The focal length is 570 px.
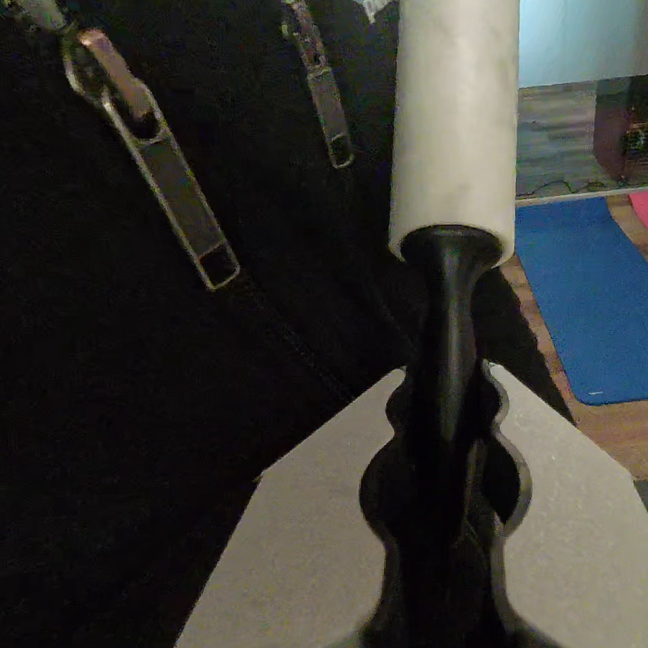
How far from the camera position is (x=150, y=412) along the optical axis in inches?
5.53

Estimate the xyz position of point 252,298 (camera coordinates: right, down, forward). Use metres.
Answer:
(-0.017, -0.005, 0.160)

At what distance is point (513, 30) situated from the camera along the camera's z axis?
0.165 metres

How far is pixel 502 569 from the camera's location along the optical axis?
6.9 centimetres

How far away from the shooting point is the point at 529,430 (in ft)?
0.321

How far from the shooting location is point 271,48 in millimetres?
166

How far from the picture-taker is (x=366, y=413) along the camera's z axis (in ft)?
0.361

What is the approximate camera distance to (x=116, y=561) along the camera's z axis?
13.4 cm

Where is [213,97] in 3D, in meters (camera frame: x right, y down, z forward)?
(-0.023, -0.051, 0.154)

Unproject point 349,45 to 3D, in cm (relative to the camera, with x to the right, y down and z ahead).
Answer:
(1.0, -7.7, 18.2)

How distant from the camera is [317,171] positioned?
176 millimetres

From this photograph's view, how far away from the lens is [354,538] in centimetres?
7.9
